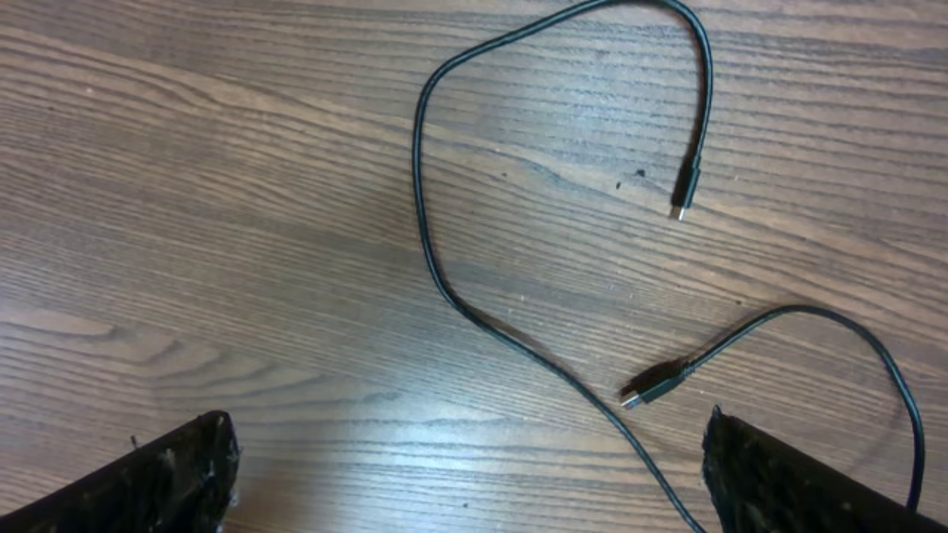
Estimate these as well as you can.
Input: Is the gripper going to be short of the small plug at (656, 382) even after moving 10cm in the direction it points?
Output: yes
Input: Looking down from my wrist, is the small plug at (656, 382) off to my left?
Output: no
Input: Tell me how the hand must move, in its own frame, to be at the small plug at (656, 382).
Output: right: 11.1cm, down: 12.0cm and forward: 16.2cm
